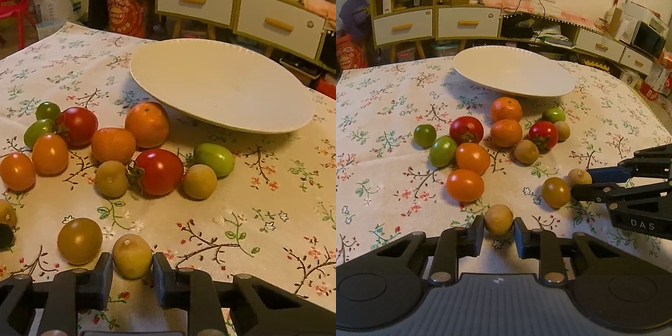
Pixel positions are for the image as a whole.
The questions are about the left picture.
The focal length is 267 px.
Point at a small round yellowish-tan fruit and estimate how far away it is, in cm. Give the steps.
Pixel: (132, 255)
Edge pixels: (126, 234), (140, 278)
Apparent span = sqrt((140 - 126)^2 + (278 - 234)^2) = 46 px
True span ≈ 2.6 cm
Distance = focal length * true span / apparent span = 267 * 2.6 / 46 = 15.1 cm
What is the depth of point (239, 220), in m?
0.19
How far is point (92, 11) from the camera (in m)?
1.19
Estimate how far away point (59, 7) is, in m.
1.26
